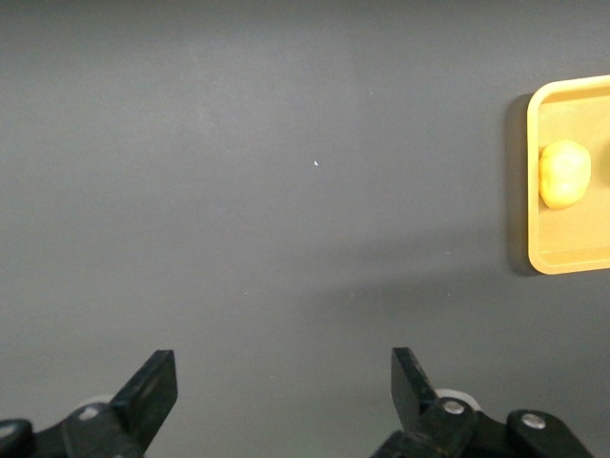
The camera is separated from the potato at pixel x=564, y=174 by 48.4 cm.
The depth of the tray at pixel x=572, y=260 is 53.5 cm.
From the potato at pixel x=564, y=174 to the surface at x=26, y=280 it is 78.7 cm.
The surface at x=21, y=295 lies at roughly 56.2 cm from the camera.
